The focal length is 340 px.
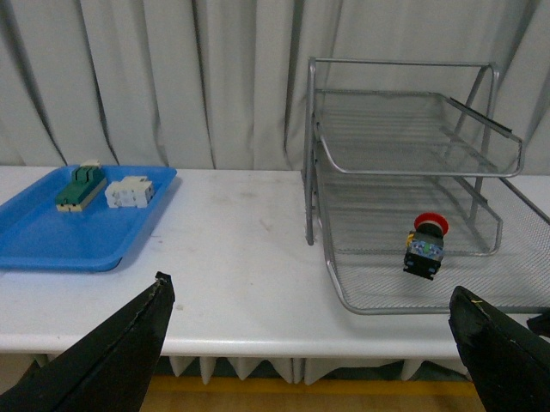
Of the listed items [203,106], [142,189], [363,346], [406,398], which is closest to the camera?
[363,346]

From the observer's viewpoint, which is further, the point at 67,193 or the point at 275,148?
the point at 275,148

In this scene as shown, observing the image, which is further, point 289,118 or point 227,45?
point 289,118

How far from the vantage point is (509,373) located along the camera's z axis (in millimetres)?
77

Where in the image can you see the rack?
[403, 147]

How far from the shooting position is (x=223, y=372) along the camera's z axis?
1173 mm

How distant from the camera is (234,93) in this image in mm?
675

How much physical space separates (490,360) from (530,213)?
1.783 ft

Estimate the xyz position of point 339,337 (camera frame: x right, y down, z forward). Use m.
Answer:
(0.074, 0.146, 0.394)

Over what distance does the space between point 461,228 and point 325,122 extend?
31.0cm

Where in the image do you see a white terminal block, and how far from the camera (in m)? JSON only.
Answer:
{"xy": [129, 190], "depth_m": 0.614}

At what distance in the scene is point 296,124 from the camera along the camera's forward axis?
706 millimetres

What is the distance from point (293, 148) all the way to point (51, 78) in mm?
496

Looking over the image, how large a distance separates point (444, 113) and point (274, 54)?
0.346m

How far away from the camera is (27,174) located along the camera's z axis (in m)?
0.752

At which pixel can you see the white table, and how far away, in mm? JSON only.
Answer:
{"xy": [232, 249], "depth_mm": 535}

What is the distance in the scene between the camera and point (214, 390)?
3.649 ft

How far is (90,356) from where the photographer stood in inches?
2.68

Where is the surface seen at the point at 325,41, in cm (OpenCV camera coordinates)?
(9.1, -30.7, 61.7)

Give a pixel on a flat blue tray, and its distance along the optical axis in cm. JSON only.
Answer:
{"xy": [51, 239], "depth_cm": 55.0}

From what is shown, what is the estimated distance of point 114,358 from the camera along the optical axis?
0.234 ft

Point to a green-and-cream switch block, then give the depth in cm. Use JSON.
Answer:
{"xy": [81, 187], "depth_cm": 63.3}
